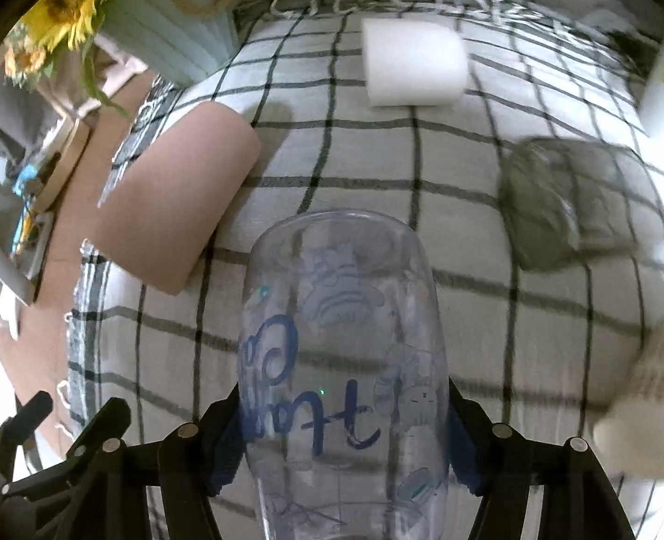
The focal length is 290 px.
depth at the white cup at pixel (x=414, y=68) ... 13.1 centimetres.
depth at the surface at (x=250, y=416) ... 6.9 centimetres.
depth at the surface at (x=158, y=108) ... 24.8 centimetres.
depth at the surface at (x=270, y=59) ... 22.5 centimetres.
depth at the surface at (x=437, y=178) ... 15.4 centimetres.
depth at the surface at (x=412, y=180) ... 15.7 centimetres.
